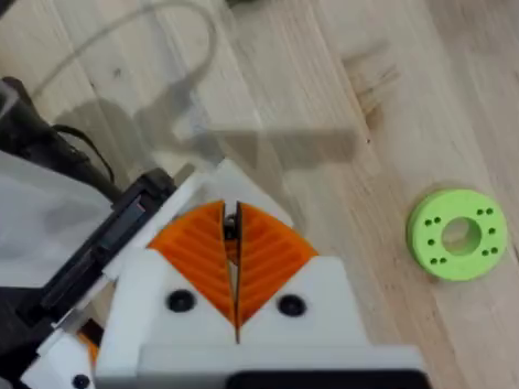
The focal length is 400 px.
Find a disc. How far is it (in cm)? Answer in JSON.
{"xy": [456, 233], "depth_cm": 39.7}
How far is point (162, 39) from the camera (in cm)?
37.9
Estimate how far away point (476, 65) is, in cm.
38.0
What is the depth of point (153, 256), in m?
0.15
